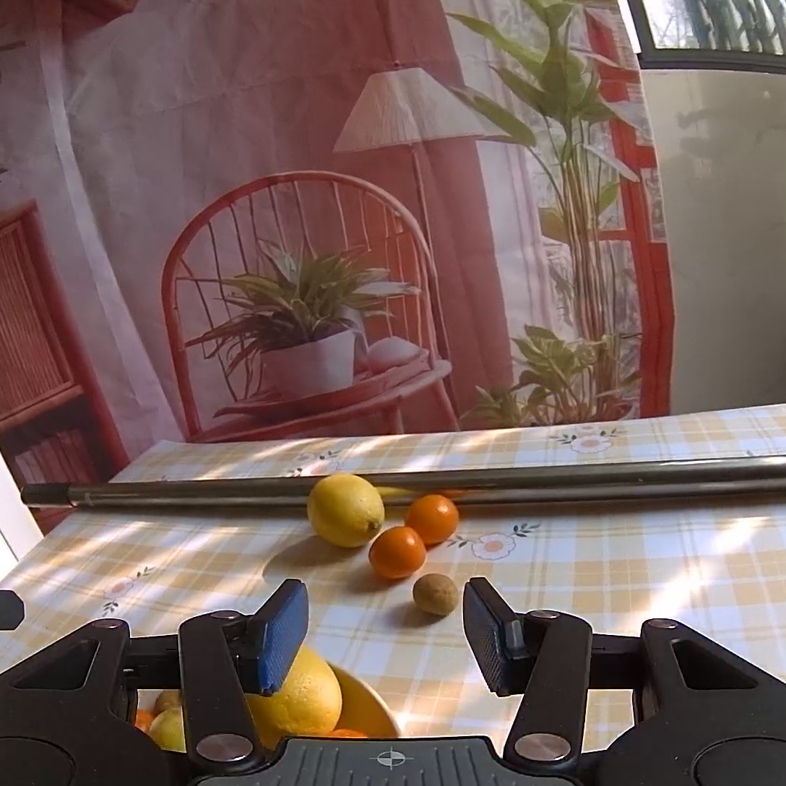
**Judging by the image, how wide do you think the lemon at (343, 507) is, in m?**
I'd say 0.059 m.

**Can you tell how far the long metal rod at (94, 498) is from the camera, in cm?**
It's about 58.0 cm away.

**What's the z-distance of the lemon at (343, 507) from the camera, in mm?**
Close to 397 mm.

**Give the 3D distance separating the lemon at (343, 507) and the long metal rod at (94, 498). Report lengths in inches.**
approx 14.4 in

